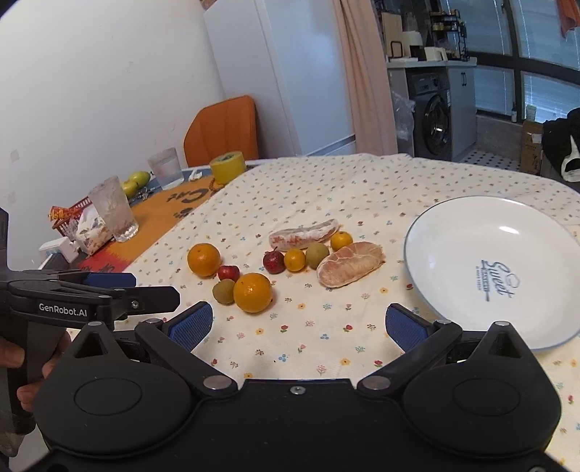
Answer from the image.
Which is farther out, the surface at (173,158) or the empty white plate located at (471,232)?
The surface at (173,158).
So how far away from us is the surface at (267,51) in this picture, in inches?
33.3 in.
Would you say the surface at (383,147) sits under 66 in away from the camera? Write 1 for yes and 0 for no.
1
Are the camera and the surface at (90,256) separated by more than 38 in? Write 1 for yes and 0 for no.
0
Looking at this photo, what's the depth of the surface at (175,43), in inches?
38.8 in.
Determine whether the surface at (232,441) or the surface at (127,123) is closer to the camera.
The surface at (232,441).
